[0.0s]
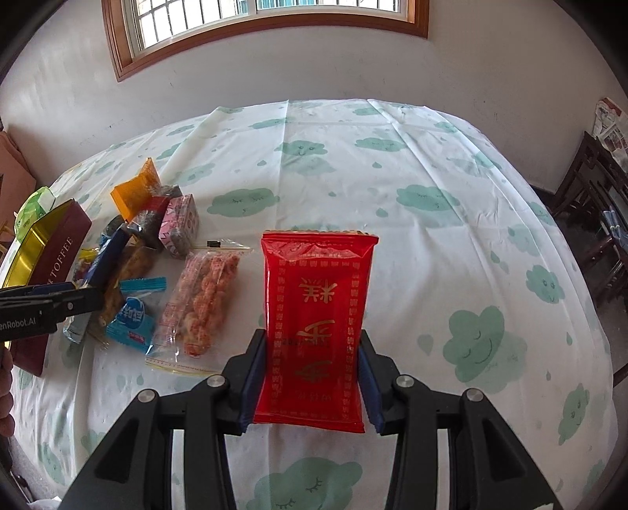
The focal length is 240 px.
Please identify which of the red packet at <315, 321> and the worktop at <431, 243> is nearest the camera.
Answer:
red packet
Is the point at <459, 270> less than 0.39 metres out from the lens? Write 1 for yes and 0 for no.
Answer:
1
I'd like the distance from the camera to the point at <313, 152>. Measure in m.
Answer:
0.273
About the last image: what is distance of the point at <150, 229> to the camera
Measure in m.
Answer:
0.170
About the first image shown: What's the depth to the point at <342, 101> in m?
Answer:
0.412
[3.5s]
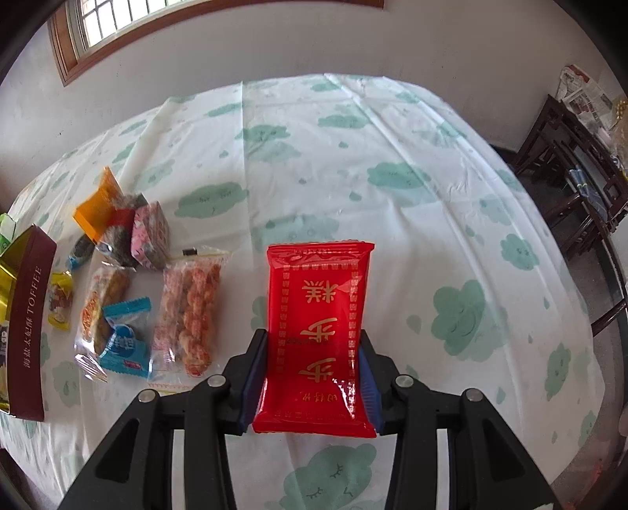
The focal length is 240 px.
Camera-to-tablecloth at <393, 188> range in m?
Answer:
0.212
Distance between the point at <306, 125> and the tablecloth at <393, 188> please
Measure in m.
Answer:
0.144
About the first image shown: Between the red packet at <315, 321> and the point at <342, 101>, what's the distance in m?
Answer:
0.490
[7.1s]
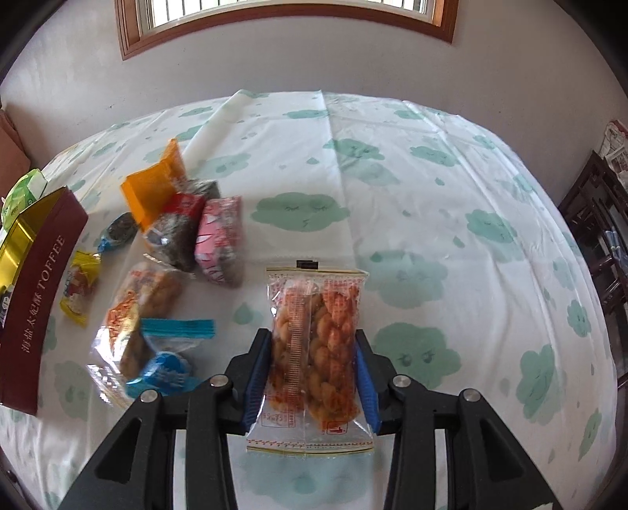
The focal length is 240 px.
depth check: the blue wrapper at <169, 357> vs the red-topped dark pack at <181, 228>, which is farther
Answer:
red-topped dark pack
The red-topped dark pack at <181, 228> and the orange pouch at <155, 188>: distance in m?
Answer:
0.039
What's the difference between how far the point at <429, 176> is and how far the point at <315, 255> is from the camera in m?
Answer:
0.060
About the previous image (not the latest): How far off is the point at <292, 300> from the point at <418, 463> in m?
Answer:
0.091
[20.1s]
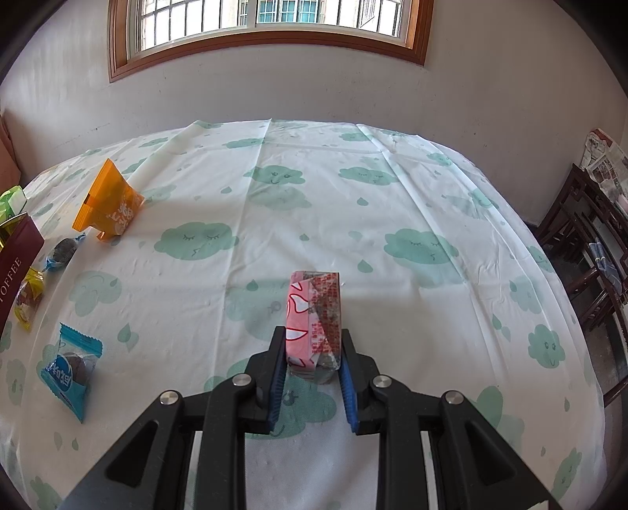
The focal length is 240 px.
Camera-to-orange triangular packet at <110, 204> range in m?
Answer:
0.153
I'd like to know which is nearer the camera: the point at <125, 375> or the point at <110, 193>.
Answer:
point at <125, 375>
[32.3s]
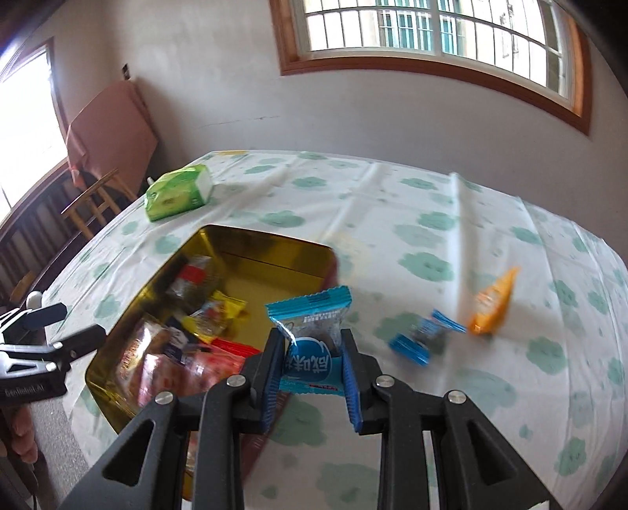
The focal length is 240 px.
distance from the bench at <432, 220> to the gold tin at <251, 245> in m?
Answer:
0.250
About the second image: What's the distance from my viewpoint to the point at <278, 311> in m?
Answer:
0.117
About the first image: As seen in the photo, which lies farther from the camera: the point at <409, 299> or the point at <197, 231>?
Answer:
point at <197, 231>
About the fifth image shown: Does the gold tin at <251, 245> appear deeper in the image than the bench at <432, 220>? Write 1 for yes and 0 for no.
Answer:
0
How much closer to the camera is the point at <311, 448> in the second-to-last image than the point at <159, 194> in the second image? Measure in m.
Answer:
0.119
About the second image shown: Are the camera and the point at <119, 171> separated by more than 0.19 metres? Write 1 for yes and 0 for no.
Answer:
1
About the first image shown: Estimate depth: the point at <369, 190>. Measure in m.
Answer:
0.225
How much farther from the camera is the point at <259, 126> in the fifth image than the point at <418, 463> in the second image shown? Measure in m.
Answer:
1.189
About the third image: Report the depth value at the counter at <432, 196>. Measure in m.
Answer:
0.200
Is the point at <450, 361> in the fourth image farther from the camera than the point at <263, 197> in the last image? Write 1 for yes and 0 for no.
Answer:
0
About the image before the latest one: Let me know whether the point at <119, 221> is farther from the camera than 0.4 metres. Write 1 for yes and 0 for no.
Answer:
0
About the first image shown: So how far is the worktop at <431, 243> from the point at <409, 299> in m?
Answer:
0.060
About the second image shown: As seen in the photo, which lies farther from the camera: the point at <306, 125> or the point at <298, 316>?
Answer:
point at <306, 125>
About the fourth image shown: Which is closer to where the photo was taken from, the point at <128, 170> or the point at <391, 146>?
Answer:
point at <128, 170>
